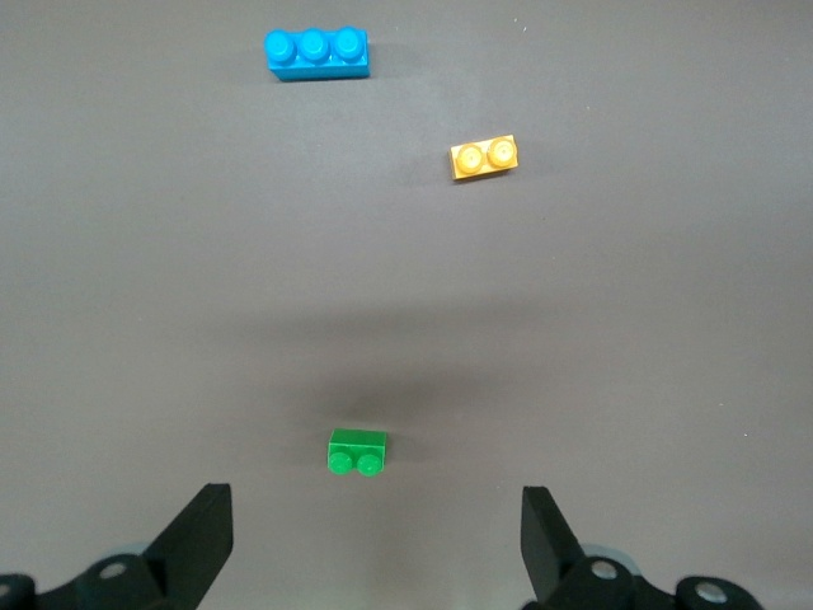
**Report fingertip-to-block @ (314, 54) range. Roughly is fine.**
0.42 meters

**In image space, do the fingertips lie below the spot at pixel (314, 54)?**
yes

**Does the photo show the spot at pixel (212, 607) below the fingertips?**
yes

